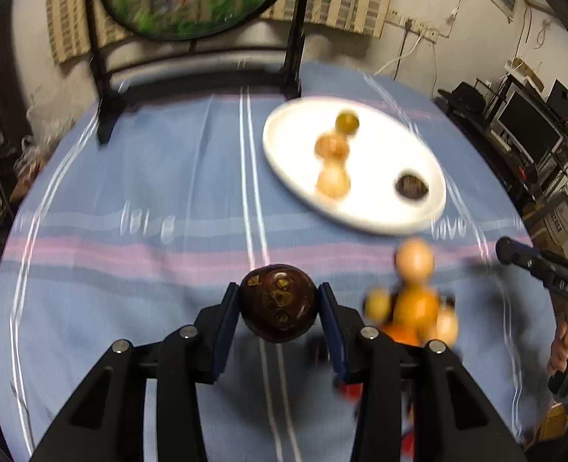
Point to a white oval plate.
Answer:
(377, 214)

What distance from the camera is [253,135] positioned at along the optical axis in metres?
0.308

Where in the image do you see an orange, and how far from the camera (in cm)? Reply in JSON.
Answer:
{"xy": [415, 310], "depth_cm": 15.1}

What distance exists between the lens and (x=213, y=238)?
0.218 metres

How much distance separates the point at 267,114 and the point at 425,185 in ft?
0.861

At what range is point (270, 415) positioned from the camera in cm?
14.0

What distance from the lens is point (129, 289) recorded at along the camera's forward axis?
17.3 cm

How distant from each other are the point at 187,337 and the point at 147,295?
0.441 ft

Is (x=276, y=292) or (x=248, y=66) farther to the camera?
(x=248, y=66)

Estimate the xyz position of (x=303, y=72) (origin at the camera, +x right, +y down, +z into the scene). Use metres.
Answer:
(0.046, -0.362, 0.449)

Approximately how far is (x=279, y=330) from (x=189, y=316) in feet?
0.344

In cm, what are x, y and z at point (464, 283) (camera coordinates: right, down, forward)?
(21.9, 6.4, 21.5)

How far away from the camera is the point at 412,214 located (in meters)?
0.255

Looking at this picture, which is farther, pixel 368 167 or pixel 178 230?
pixel 368 167

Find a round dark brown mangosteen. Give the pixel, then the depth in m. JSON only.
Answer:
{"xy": [278, 308], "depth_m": 0.107}

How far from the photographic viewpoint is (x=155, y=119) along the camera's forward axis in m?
0.313

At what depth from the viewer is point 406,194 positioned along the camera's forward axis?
0.849ft

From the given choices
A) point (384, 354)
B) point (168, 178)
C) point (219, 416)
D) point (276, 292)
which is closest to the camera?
point (384, 354)

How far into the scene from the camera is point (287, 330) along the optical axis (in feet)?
0.350

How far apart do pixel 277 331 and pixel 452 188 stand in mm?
352
